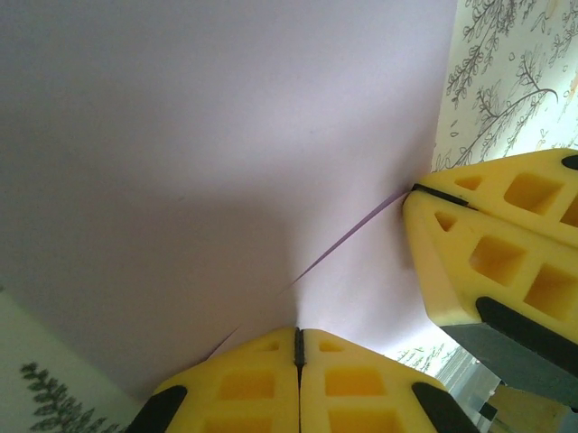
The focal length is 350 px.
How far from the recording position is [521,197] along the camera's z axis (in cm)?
9.5

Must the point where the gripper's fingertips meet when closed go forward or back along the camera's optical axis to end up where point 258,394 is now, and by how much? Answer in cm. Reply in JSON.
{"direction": "back", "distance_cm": 2.2}

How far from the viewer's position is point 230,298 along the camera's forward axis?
0.072 m

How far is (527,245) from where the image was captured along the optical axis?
80mm

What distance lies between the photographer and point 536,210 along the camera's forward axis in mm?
89

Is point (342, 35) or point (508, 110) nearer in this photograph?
point (342, 35)

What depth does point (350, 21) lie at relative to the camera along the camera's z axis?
2.53 inches

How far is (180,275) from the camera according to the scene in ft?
0.200

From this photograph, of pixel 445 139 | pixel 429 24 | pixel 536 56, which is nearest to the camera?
pixel 429 24

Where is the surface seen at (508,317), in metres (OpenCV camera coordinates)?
(0.046, 0.021, 0.074)

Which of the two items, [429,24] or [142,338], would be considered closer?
[142,338]

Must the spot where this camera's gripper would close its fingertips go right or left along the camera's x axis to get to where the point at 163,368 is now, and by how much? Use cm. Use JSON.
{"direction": "left", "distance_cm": 2.7}

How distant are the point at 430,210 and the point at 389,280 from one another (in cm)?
3.9

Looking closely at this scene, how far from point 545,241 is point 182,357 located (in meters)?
0.083

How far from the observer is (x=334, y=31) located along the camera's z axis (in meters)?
0.063

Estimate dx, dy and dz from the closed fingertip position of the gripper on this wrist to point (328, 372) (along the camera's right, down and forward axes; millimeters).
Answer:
(5, -3, -24)

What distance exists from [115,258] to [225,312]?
0.092 feet

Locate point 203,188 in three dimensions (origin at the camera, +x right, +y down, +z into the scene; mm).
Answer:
(-14, -5, 57)

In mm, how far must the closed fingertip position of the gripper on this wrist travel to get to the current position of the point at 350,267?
26

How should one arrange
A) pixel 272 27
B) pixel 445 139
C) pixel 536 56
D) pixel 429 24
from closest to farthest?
1. pixel 272 27
2. pixel 429 24
3. pixel 445 139
4. pixel 536 56

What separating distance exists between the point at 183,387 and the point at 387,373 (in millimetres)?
38

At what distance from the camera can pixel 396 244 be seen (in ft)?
0.380

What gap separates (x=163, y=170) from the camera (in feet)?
0.168

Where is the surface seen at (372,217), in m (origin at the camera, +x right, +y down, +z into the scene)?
(0.022, 0.000, 0.098)

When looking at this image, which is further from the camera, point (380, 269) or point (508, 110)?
point (508, 110)

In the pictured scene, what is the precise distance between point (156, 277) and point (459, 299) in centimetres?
6.4
